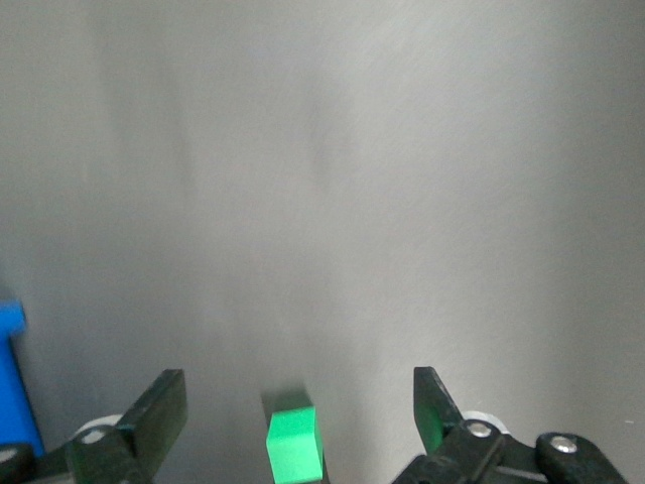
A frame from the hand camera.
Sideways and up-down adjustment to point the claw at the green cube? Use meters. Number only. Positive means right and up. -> (-0.011, -0.079)
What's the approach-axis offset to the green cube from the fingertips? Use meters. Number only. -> 0.091
